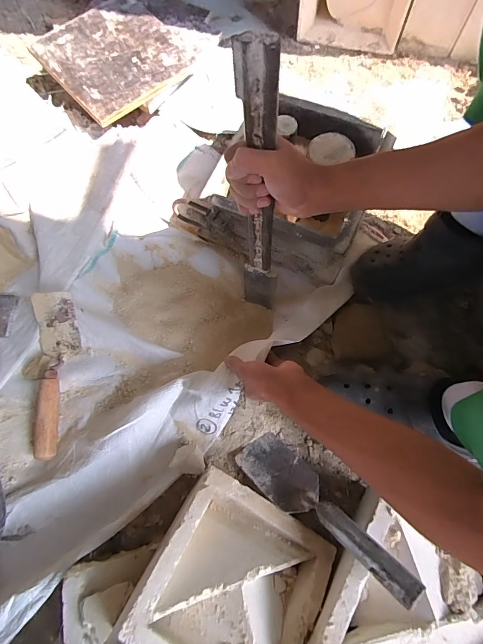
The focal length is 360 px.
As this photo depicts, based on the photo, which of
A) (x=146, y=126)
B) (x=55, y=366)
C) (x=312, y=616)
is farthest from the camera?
(x=146, y=126)

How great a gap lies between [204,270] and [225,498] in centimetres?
36.9

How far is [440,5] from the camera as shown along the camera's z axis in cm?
65.1

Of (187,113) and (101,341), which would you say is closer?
(101,341)

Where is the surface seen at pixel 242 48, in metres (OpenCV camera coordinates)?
(0.001, -0.202, 0.266)

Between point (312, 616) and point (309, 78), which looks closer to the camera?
point (312, 616)

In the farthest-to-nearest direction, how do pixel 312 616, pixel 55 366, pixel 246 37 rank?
pixel 55 366 → pixel 312 616 → pixel 246 37

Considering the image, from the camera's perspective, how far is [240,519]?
19.30 inches

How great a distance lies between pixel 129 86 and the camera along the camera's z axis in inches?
26.78

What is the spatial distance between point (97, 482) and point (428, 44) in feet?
3.251

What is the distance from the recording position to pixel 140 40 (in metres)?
0.709

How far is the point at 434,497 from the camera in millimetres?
287

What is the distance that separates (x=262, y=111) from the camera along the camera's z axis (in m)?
0.305

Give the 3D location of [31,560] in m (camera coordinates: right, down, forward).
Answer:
(-0.303, 0.344, 0.520)

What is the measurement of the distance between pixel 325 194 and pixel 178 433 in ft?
1.320

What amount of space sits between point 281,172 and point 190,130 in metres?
0.464

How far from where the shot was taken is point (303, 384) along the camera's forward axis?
1.408 ft

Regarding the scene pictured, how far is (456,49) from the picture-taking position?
0.703m

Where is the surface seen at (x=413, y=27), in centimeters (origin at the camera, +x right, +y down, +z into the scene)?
(32.9, -56.3, 68.9)

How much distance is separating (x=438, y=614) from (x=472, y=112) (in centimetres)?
55.8

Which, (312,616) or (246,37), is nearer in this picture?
(246,37)

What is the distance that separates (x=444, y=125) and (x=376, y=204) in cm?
49.1

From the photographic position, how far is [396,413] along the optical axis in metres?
0.436
